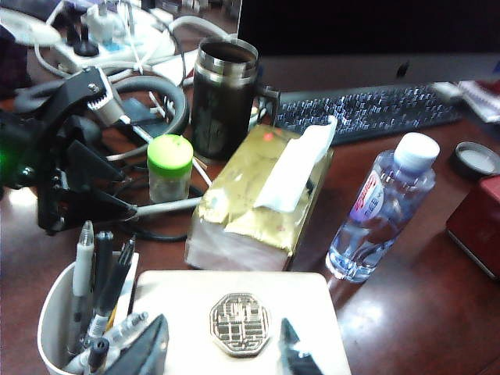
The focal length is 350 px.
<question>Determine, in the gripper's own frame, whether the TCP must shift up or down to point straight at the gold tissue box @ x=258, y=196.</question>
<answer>down</answer>
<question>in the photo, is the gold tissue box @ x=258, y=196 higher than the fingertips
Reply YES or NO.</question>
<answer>YES</answer>
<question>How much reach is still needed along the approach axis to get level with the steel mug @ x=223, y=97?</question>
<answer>37.4 centimeters</answer>
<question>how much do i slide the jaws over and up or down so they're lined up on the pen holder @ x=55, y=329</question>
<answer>left 12.7 centimeters, then down 12.6 centimeters</answer>
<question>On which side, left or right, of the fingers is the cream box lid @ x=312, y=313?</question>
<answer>right</answer>
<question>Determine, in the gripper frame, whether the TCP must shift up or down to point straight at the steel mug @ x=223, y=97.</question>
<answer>down</answer>
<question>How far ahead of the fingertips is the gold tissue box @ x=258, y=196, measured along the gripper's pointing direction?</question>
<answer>23.0 centimeters</answer>
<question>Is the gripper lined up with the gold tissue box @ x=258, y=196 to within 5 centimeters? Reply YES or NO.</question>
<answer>NO</answer>
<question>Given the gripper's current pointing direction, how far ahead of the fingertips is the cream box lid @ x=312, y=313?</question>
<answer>12.2 centimeters</answer>
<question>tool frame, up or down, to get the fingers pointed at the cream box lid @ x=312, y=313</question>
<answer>down</answer>
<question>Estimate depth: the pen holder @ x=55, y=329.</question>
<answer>24.0 centimeters</answer>
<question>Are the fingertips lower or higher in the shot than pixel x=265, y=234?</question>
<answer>lower</answer>
